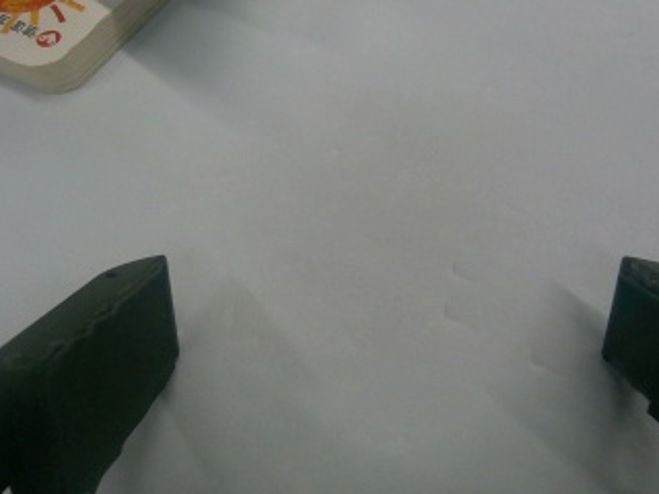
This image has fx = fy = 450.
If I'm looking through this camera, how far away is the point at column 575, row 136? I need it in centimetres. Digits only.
12.2
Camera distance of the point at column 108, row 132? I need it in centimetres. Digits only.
13.0
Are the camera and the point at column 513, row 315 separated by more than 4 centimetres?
yes
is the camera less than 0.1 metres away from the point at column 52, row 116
no
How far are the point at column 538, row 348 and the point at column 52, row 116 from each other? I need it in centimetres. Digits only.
14.6
